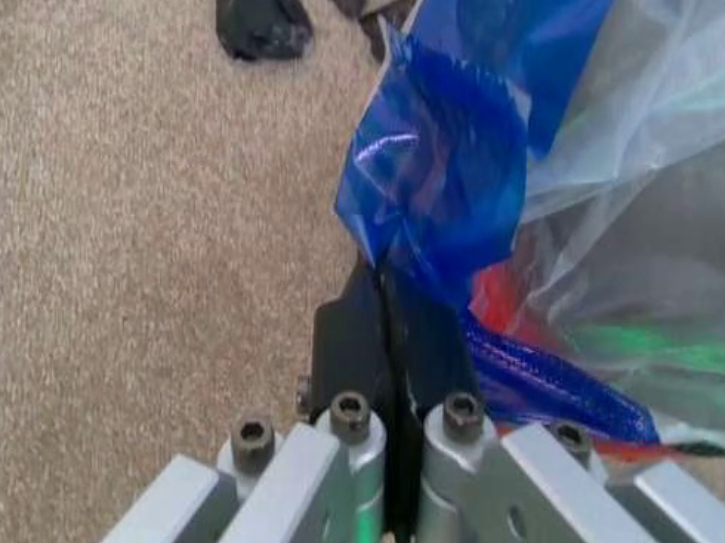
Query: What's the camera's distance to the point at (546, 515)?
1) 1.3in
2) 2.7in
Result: 2)
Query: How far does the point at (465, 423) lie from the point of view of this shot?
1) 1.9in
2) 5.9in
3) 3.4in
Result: 3)
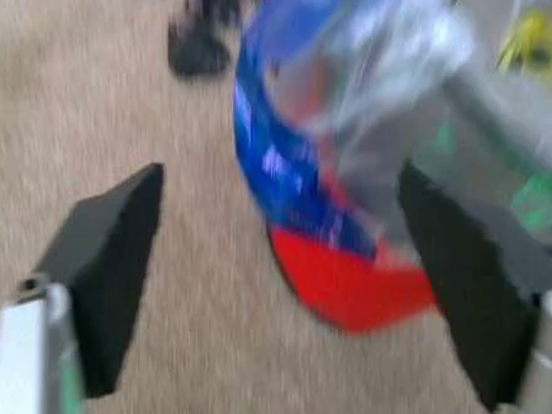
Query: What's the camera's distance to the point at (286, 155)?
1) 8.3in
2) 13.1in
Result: 1)
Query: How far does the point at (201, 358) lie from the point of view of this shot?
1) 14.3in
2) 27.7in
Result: 1)
